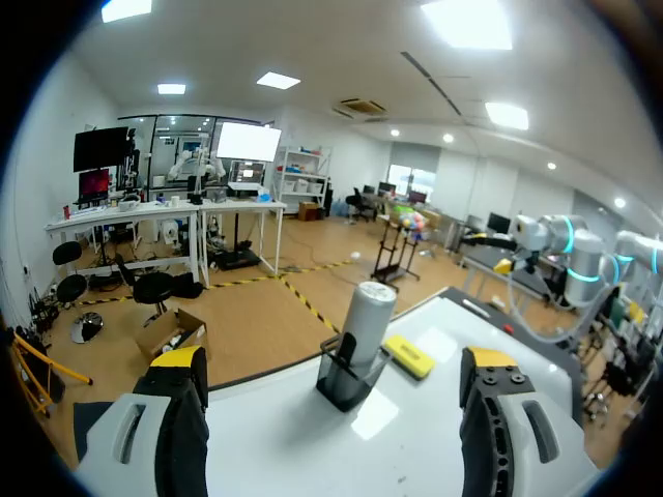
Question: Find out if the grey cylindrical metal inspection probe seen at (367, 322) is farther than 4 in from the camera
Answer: Yes.

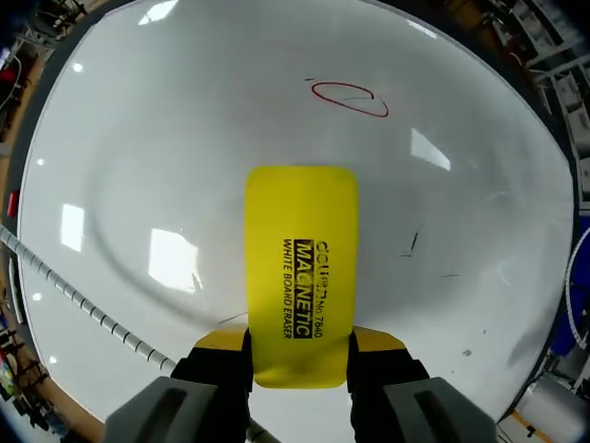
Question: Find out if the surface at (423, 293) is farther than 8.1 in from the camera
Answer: No.

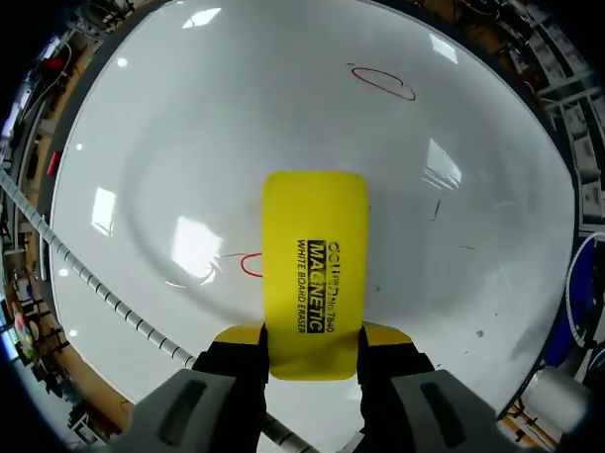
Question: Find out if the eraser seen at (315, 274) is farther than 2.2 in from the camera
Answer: Yes.

